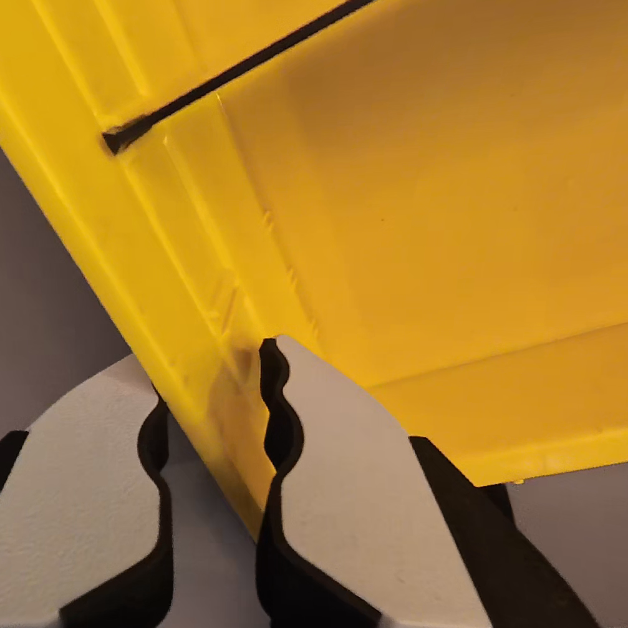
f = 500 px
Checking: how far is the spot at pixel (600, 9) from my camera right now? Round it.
Estimated at 16 cm.

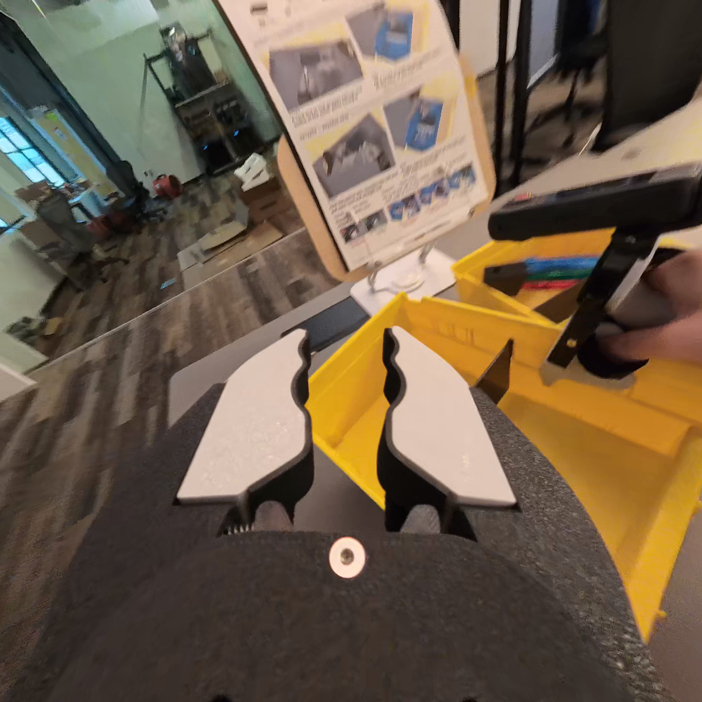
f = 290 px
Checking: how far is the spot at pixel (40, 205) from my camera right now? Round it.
Estimated at 305 cm.

